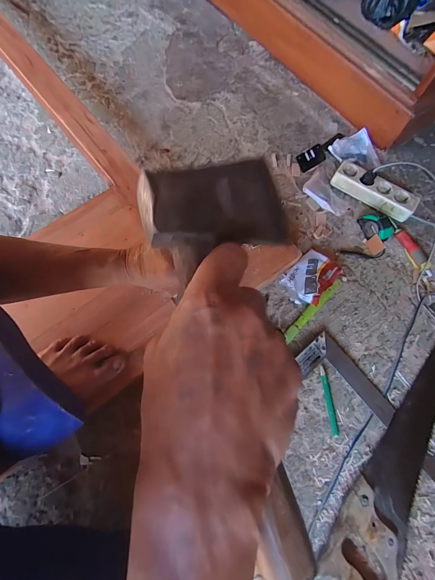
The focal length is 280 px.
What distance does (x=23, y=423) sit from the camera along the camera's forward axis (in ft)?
0.909

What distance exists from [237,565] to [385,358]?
1.861 feet

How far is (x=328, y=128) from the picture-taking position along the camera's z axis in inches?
30.32

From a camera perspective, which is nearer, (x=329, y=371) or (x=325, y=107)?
(x=329, y=371)

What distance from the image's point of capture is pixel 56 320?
1.546 feet

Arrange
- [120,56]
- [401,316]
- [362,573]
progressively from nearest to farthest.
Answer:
[362,573]
[401,316]
[120,56]

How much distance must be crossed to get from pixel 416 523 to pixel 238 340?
620 mm

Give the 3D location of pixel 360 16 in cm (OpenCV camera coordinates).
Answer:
(38.3, -73.1, 74.2)

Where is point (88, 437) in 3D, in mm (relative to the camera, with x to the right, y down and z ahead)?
(-238, 272, 513)

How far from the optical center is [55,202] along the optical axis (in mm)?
668

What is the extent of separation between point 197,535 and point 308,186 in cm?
70.5

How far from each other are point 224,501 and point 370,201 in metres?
0.729

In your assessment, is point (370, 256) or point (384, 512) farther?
point (370, 256)

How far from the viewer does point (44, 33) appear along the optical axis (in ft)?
2.729

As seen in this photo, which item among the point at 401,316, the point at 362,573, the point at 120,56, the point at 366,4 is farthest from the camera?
the point at 120,56

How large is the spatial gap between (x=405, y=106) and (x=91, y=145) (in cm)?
73.3

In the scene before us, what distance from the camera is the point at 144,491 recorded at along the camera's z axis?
4.80 inches

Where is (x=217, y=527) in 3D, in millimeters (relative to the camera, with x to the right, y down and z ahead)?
(0, 101, 118)

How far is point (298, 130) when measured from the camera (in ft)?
2.515

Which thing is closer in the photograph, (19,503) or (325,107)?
(19,503)

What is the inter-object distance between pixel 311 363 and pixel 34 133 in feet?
2.933

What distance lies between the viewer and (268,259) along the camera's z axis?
56.7 centimetres

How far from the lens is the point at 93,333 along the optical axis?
0.475 metres
